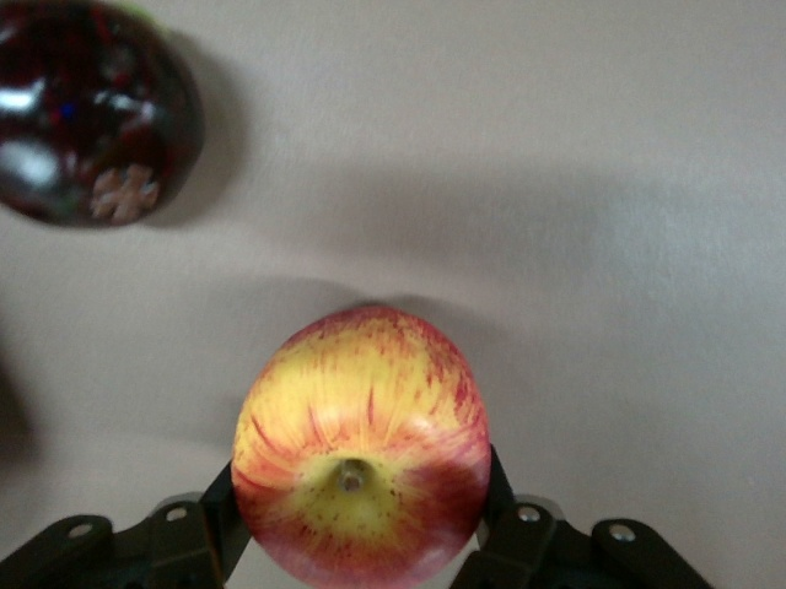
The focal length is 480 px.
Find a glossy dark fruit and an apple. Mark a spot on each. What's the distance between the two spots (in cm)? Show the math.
Glossy dark fruit: at (102, 117), depth: about 10.7 cm
Apple: at (361, 453), depth: about 11.2 cm
Difference in the image plane: about 9.7 cm
Depth difference = 11.2 - 10.7 = 0.5 cm
Total distance = sqrt(difference in the image plane^2 + depth difference^2) = sqrt(9.7^2 + 0.5^2) = 9.7 cm
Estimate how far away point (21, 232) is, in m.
0.161
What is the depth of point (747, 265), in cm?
17.5
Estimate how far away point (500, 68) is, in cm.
15.5
